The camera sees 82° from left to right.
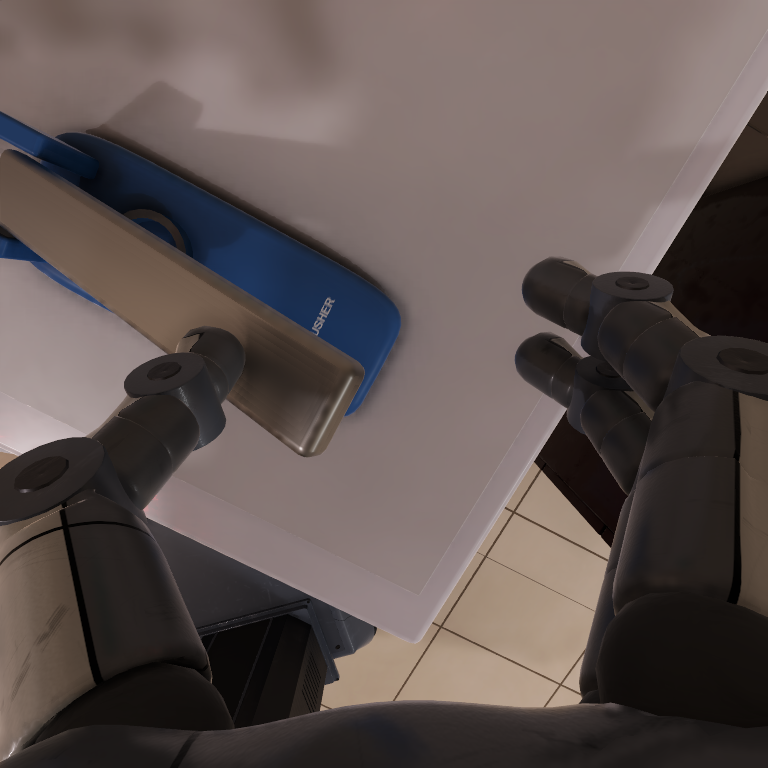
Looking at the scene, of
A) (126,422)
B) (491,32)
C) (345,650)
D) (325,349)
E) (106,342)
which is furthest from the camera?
(345,650)

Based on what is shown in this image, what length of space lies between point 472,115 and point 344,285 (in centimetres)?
10.7

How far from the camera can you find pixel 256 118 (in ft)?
0.73

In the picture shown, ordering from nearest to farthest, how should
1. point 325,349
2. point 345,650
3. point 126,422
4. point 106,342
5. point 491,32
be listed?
point 126,422 < point 325,349 < point 491,32 < point 106,342 < point 345,650

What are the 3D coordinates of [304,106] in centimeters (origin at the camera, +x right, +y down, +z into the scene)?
(-4.0, -14.0, 22.0)

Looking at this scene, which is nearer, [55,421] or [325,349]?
[325,349]

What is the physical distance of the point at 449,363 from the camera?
24.3 centimetres

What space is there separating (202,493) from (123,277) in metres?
0.15

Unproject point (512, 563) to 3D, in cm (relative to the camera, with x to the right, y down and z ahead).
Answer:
(35.4, 49.5, 120.3)

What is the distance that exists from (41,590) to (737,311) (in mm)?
712

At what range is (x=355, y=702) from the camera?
1294mm

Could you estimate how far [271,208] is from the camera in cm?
22.9

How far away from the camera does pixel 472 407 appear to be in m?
0.25

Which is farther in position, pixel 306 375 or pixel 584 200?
pixel 584 200

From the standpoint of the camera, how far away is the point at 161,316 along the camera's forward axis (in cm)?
14.6

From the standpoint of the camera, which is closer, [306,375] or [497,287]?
[306,375]

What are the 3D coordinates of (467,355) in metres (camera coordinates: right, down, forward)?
(0.046, -0.016, 0.242)

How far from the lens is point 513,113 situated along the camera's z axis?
21.9 centimetres

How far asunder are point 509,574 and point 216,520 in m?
1.14

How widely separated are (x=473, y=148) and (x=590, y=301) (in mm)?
158

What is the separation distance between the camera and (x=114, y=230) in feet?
0.52

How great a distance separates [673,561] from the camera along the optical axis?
1.73 inches

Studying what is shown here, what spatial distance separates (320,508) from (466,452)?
0.304 ft
